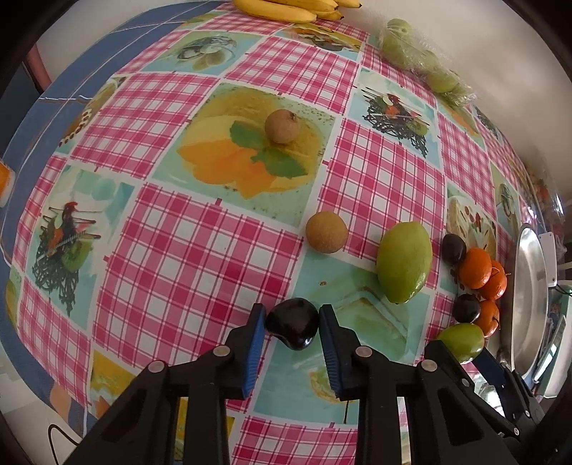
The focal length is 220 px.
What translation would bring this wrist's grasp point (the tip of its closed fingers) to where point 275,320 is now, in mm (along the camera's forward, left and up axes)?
(-19, 8, -1)

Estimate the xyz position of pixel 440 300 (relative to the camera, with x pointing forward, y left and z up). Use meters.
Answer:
(0.152, -0.128, -0.041)

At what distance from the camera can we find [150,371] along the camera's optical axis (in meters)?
0.055

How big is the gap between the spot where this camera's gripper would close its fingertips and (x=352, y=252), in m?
0.056

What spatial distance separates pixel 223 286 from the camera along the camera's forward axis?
0.124 meters

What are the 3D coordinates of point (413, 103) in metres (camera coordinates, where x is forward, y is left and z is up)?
(0.194, -0.153, 0.184)

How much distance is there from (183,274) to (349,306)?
10.6 cm

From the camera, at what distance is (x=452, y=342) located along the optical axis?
12.2cm

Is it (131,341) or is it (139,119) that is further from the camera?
(139,119)

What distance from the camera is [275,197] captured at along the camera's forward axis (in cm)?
14.1

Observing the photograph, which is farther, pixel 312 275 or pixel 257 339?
pixel 312 275

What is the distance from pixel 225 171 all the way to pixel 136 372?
149 mm

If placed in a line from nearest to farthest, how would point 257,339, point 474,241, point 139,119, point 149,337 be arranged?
point 257,339 → point 149,337 → point 139,119 → point 474,241

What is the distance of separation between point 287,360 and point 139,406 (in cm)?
9.3

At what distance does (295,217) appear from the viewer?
0.461 ft

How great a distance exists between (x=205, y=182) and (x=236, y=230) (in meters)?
0.040

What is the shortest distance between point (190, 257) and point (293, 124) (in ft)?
0.362

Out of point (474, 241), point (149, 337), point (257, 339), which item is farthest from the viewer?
point (474, 241)

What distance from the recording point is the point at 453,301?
0.155 metres

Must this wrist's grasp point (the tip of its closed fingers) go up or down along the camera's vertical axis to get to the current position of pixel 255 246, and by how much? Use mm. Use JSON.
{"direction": "up", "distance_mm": 38}

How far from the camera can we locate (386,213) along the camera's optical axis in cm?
15.5

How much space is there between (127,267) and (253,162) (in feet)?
0.366

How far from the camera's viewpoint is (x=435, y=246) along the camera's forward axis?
16.0 centimetres

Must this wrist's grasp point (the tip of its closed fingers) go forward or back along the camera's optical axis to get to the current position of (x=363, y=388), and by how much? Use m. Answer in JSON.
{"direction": "back", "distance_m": 0.071}

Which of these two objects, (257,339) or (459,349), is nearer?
(257,339)

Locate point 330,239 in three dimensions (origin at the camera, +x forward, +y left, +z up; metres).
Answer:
(0.122, -0.023, 0.007)

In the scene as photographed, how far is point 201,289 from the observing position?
122mm
